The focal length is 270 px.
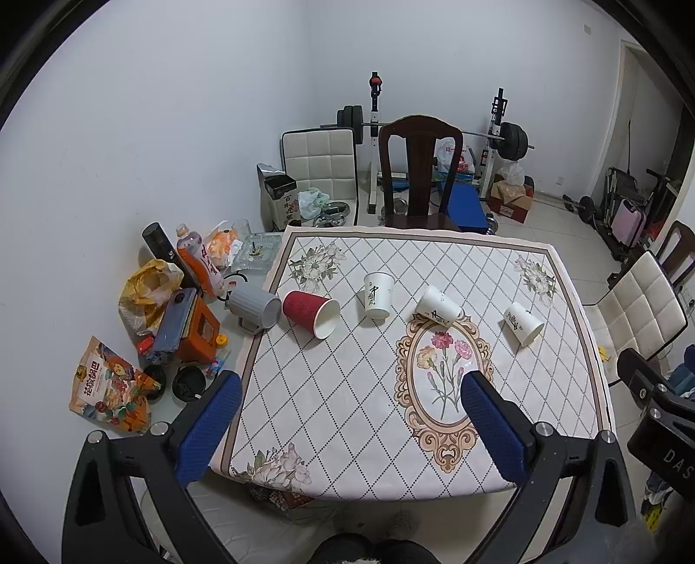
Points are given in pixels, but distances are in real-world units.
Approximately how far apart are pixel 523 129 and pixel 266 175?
89.46 inches

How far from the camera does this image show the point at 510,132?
1491 millimetres

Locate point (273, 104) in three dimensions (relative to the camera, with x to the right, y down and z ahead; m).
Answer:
(-0.387, -0.972, 1.076)

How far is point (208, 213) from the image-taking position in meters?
0.77

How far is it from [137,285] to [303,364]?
413 mm

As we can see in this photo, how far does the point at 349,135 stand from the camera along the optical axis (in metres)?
1.22

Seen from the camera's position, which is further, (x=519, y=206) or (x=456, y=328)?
(x=519, y=206)

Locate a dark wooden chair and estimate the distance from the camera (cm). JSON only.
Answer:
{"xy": [419, 174], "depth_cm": 119.7}

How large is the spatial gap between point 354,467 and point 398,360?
0.23 metres

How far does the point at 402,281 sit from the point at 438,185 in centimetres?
159.8

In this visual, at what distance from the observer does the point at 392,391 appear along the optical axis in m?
0.49

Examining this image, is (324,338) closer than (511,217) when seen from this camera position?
Yes

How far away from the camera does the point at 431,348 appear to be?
0.54 meters

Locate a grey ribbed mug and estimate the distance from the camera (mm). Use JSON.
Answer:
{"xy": [255, 307], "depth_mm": 542}

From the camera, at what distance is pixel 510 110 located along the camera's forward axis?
159.1cm

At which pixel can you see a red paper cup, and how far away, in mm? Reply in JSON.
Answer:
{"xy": [311, 313], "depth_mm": 519}

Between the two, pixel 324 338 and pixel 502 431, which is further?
pixel 324 338

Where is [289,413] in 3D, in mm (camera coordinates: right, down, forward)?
(-115, 231, 469)

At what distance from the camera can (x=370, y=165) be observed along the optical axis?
2.24 meters

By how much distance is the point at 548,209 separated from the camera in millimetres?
2117

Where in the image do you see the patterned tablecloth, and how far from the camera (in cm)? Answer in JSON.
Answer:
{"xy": [348, 391], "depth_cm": 49.3}
